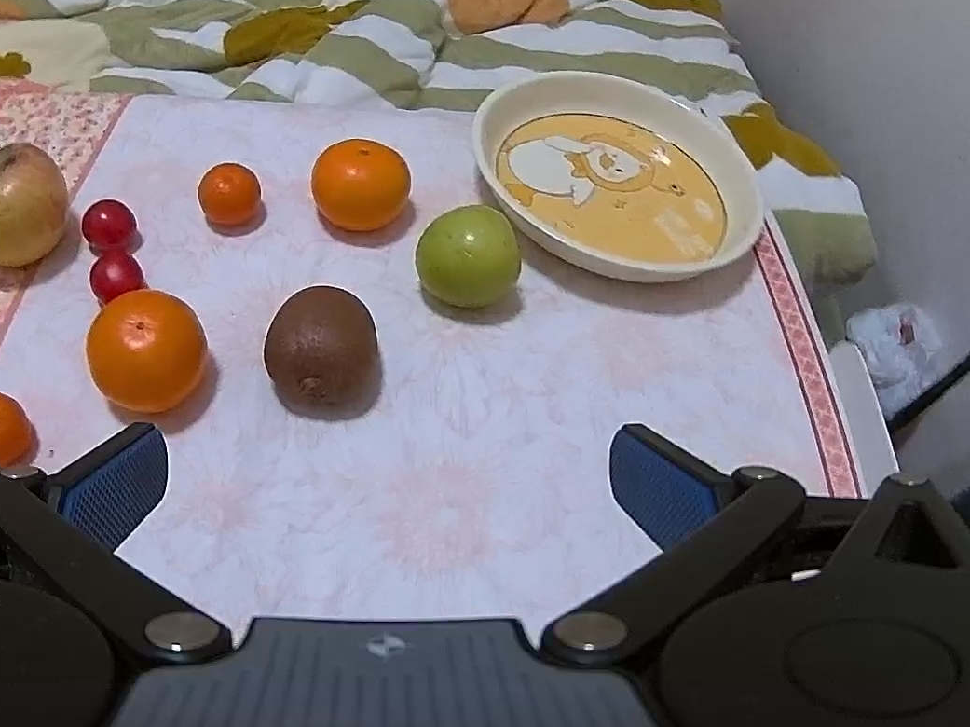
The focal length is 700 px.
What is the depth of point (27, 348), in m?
0.341
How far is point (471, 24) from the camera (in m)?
0.953
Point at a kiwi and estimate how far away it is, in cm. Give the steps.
Position in the image: (319, 341)
Endpoints: (318, 286), (323, 413)
Size in the image = √((323 - 318)² + (413 - 286)²) = 127 px
Real size ≈ 6.0 cm
Distance = focal length × real size / size in the image = 700 × 6.0 / 127 = 33.1 cm
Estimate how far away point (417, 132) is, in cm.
48.2
